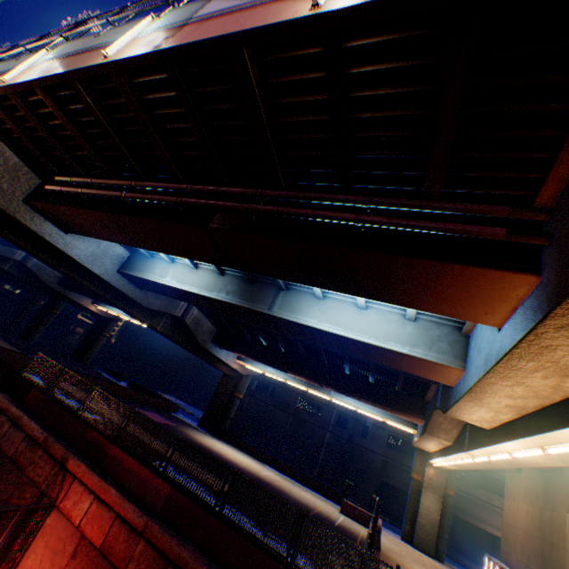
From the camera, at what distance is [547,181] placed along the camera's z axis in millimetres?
4625

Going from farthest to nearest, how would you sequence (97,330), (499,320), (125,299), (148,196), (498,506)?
(97,330), (498,506), (125,299), (148,196), (499,320)

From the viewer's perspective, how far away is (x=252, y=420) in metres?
46.0

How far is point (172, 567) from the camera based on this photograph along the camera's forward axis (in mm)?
8016

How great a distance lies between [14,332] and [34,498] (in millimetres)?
72077

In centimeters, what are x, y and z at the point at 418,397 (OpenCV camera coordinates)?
(881, 746, 1873)

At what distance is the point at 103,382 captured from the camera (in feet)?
83.5

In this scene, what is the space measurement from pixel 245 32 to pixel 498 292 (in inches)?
252

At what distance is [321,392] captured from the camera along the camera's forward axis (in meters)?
25.9

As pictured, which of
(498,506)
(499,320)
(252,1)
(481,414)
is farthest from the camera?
(498,506)

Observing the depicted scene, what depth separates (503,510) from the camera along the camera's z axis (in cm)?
2056

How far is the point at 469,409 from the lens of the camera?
9406 mm

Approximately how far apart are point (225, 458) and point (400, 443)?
2431 centimetres

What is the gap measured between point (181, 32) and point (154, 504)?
509 inches

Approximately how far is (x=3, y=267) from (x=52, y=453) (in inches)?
1321

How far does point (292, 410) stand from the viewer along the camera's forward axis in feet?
134

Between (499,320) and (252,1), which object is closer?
(252,1)

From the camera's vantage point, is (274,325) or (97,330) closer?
(274,325)

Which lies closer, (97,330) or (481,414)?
(481,414)

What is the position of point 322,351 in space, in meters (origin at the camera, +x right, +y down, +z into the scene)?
(2.64, 4.70, 19.91)

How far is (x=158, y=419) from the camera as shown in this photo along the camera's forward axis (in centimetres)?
2522

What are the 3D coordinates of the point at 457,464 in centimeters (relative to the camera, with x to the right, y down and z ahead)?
(1110, 1156, 1827)

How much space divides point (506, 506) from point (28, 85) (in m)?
33.8
